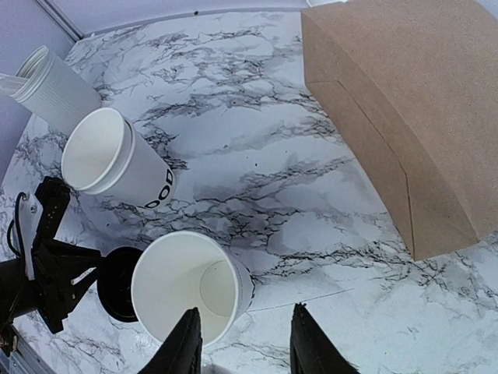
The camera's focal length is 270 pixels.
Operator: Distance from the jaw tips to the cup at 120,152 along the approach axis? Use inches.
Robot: 5.8
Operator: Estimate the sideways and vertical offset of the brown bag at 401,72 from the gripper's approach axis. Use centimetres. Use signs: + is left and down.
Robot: [-12.7, -9.1]
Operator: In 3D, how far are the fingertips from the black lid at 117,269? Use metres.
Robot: 0.260
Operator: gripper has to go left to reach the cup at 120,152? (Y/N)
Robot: Y
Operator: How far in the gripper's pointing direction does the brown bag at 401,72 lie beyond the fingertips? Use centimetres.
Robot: 13.6
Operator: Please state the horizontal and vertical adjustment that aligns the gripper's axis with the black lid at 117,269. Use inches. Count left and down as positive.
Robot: [6.1, 5.3]
